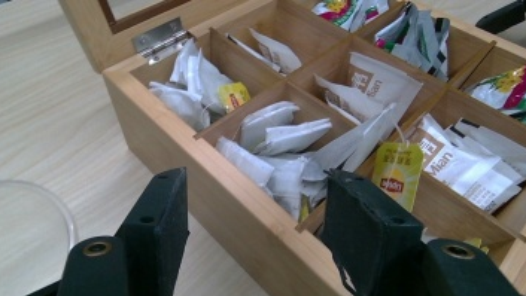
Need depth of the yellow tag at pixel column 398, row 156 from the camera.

Roughly 5.8 inches

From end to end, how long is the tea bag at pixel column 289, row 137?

Roughly 1.5 inches

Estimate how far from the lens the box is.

Roughly 5.8 inches

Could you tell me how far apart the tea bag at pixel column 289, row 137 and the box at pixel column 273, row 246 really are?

Roughly 2.4 inches

